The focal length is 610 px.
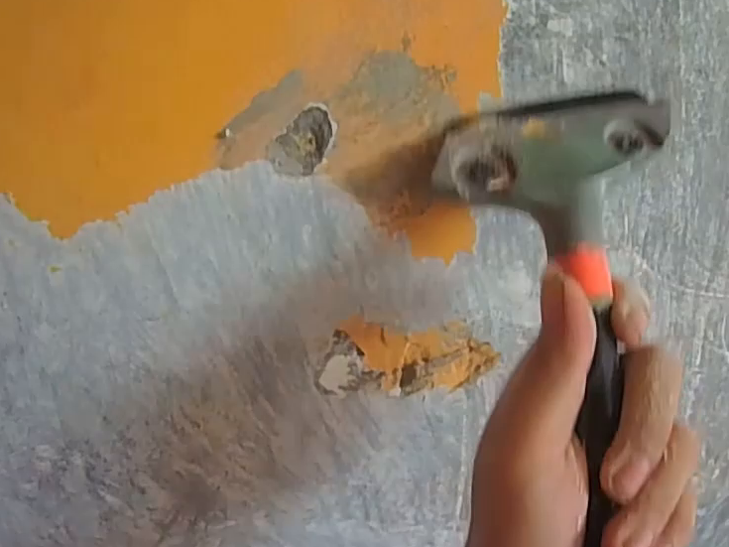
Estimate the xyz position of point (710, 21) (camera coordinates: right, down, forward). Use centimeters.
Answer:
(15.0, -11.8, 22.3)

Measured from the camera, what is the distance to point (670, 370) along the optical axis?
0.596 ft

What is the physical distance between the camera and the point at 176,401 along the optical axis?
0.920 ft

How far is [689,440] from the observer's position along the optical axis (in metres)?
0.178

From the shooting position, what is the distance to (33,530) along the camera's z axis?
31.0cm

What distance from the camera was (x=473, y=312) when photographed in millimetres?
276

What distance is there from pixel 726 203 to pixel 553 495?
0.612 feet

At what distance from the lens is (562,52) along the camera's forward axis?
22.9cm

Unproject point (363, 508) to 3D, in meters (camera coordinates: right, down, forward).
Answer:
(-0.001, 0.130, 0.323)

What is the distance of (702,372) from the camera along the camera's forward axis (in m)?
0.309

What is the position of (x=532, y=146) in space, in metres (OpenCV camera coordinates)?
(0.062, -0.049, 0.221)

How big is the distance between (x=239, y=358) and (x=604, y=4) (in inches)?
8.76

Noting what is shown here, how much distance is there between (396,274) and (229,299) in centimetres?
7.3

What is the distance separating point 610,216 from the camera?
10.32 inches

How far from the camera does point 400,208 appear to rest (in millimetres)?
252
